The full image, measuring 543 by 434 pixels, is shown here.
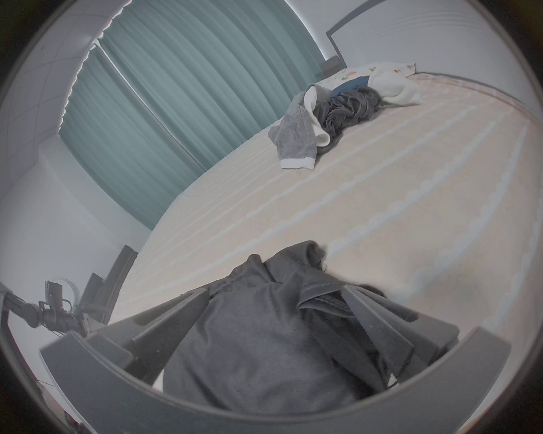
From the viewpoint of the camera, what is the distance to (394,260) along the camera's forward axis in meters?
0.108

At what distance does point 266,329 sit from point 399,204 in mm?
195

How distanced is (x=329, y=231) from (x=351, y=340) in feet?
0.388

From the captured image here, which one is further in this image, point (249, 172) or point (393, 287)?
point (249, 172)

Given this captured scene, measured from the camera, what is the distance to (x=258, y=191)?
350mm

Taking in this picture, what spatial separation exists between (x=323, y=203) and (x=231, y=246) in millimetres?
178

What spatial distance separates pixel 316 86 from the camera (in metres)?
0.279

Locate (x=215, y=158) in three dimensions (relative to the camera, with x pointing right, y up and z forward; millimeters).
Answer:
(-629, 662, 1530)

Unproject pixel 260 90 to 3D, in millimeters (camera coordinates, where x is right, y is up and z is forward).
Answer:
(-107, 1189, 1114)

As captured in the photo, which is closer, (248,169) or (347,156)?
(347,156)

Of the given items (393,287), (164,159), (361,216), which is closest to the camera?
(393,287)

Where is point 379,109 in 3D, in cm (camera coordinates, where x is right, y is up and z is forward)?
(30.5, 30.5, 29.8)

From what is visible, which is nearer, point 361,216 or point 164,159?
point 361,216

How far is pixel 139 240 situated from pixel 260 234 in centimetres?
269.6

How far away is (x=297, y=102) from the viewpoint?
26.8cm

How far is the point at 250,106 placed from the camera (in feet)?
3.968

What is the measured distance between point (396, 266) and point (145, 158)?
2225 mm

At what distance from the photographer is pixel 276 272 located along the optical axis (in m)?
0.160

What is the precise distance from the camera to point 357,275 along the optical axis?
122mm

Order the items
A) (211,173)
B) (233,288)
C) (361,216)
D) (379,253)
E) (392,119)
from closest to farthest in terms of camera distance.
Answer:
(379,253) < (361,216) < (233,288) < (392,119) < (211,173)

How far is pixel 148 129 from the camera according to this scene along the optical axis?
45.94 inches

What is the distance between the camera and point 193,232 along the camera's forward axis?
1.383 ft

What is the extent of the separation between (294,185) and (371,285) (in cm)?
21.3
